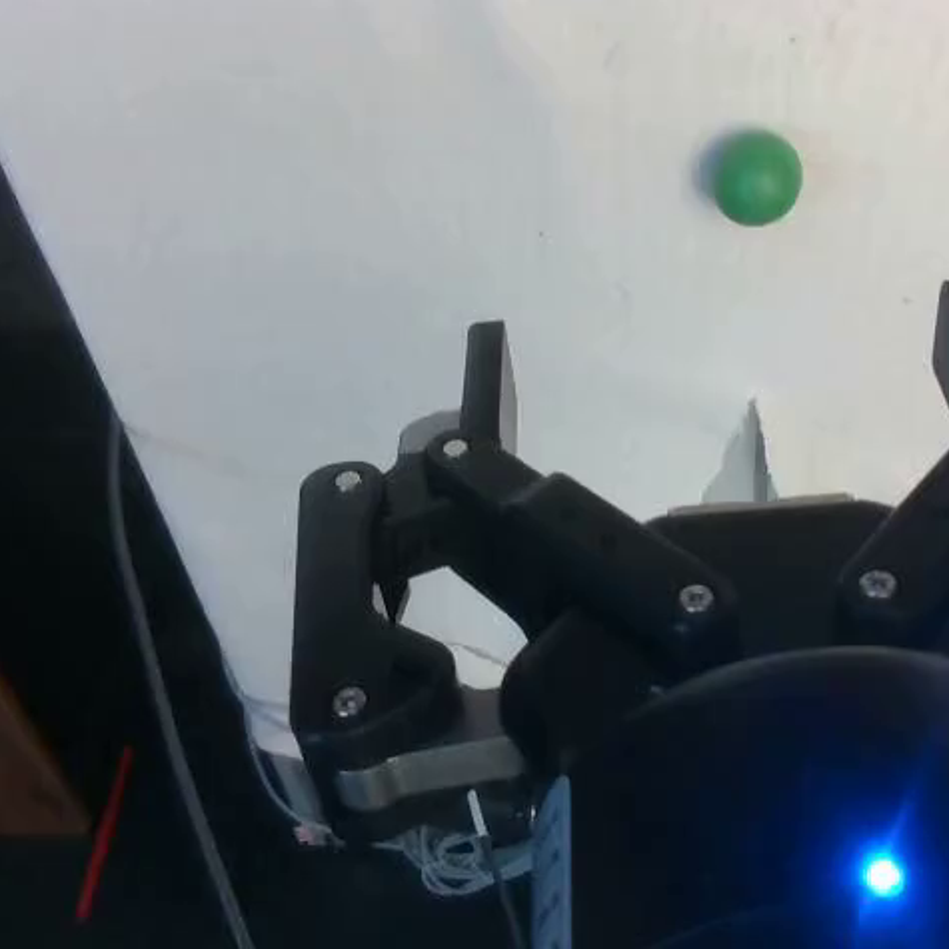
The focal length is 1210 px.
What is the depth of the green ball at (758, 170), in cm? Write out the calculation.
Physical size ≈ 4.2 cm
Edges: (758, 130), (758, 224)
Apparent size = 224 - 130 = 94 px
Distance from the camera = focal length × physical size / apparent size = 1210 × 4.2 / 94 = 54.1 cm
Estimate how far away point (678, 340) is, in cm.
67.0
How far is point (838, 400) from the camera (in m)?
0.703
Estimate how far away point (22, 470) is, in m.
1.418
